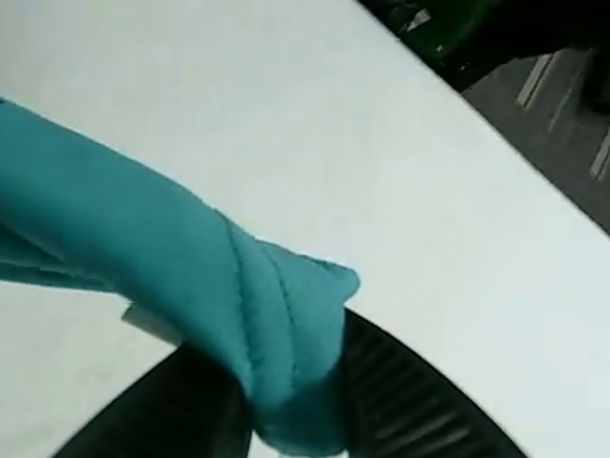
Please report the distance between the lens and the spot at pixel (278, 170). Estimated at 36.2 cm.
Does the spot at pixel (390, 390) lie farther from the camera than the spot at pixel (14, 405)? no
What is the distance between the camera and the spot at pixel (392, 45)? Its depth is about 40.9 cm.
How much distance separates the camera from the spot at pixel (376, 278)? About 37.2 cm from the camera.
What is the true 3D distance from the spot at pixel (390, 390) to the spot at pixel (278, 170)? Around 26.0 cm.
